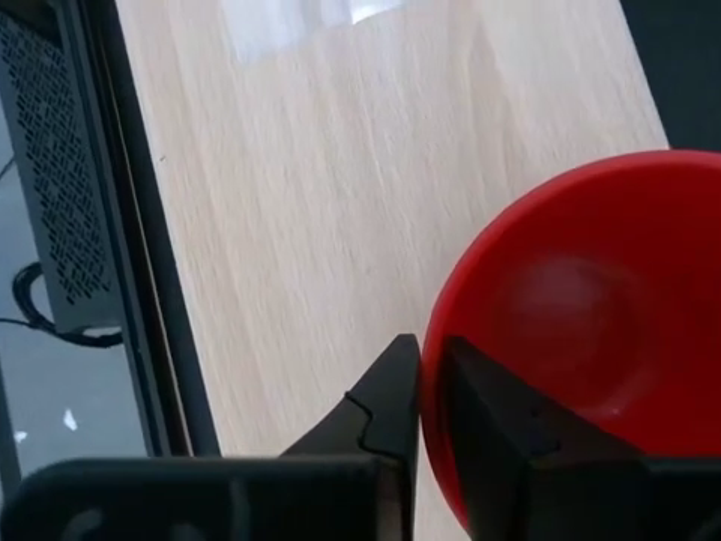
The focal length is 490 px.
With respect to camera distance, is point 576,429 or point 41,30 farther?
point 41,30

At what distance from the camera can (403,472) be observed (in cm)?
6.0

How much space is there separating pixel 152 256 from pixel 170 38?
19.8 centimetres

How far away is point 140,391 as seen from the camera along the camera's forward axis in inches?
13.67

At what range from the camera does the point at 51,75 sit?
0.723 meters

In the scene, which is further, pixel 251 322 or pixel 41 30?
pixel 41 30

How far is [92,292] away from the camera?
0.703m

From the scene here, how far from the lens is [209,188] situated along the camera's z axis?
0.199 meters

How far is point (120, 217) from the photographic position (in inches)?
14.28

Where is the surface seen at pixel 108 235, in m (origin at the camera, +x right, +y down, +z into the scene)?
(-0.182, -0.026, 0.362)

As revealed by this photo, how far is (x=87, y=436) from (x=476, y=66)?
4.881ft

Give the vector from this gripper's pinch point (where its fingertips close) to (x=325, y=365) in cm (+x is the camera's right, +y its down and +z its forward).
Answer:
(-2.9, 1.6, 7.5)

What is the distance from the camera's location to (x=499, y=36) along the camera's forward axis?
0.563 feet

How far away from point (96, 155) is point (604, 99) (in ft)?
1.156

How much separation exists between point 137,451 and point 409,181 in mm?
1364

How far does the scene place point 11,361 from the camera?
55.22 inches

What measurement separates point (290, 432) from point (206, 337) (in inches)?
1.98

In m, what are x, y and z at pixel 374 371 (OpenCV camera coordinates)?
(0.003, 0.018, 0.085)

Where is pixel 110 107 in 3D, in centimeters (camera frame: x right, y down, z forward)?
(-19.2, -12.5, 38.3)

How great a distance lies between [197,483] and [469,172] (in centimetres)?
15.5

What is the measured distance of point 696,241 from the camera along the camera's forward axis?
109 mm

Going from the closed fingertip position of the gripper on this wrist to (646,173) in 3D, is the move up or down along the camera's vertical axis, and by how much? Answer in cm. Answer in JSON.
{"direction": "up", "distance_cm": 3.9}

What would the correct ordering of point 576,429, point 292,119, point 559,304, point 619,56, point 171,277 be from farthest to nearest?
1. point 171,277
2. point 292,119
3. point 619,56
4. point 559,304
5. point 576,429

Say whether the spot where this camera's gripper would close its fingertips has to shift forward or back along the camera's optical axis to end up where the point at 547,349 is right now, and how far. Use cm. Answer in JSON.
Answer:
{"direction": "forward", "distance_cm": 3.5}

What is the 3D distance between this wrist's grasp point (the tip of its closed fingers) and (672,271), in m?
0.069

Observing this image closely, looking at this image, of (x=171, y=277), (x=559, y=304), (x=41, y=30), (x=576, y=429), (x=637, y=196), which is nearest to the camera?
(x=576, y=429)

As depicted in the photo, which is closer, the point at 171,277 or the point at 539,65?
the point at 539,65
